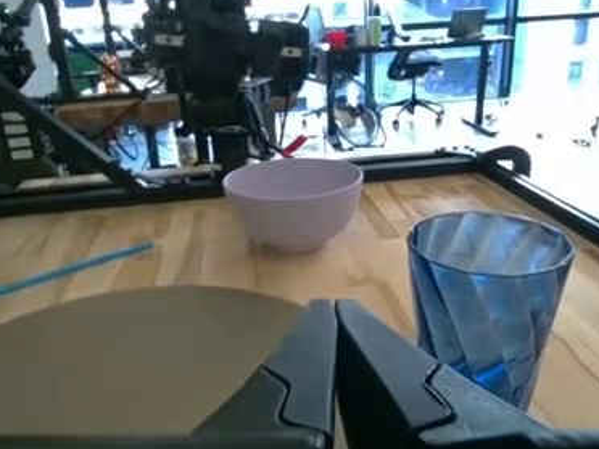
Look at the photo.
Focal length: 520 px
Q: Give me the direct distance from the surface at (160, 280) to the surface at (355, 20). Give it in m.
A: Somewhere around 3.96 meters.
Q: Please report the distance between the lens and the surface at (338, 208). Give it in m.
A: 0.52 meters or so.
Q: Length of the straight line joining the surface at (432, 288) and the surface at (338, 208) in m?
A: Close to 0.25 meters.
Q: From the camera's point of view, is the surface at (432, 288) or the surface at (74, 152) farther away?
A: The surface at (74, 152) is deeper.
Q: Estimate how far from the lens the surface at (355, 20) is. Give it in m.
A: 4.08 meters or so.
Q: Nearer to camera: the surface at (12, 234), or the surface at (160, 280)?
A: Pretty sure it's the surface at (160, 280).
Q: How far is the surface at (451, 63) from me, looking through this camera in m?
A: Approximately 4.22 meters.
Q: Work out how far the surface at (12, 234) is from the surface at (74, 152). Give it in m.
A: I'd say 0.13 meters.
